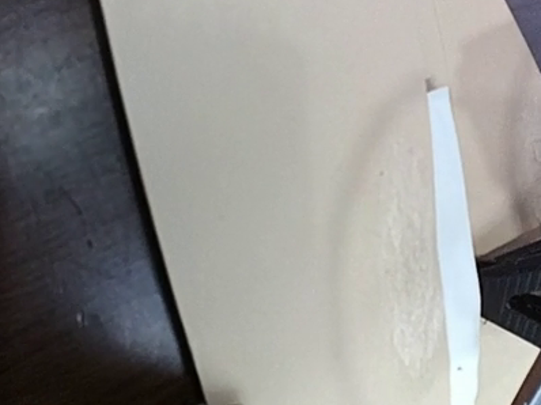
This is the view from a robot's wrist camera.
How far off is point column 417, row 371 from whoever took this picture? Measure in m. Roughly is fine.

The camera is 0.14 meters from point column 417, row 371.

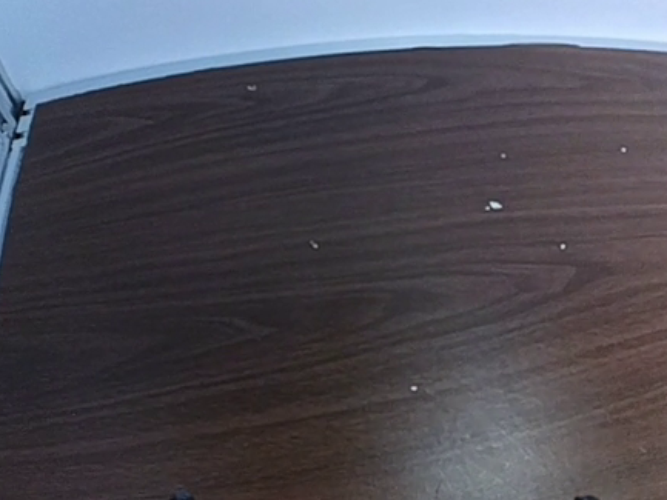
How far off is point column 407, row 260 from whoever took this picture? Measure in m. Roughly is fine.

The camera is 0.33 meters from point column 407, row 260.

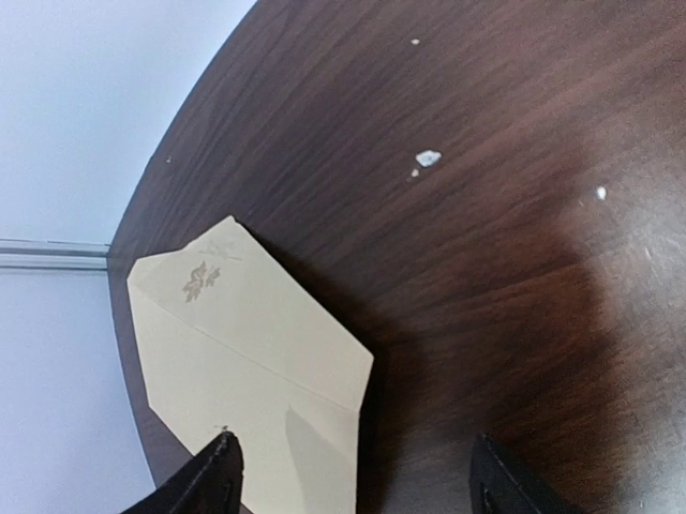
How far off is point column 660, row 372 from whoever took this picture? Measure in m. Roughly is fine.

The camera is 0.07 meters from point column 660, row 372.

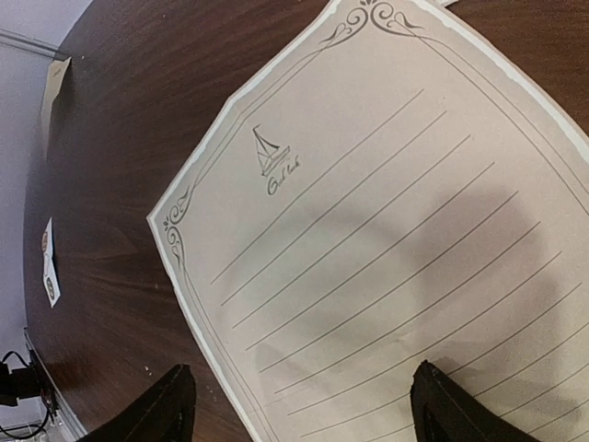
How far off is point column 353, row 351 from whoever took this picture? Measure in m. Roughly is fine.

The camera is 0.11 meters from point column 353, row 351.

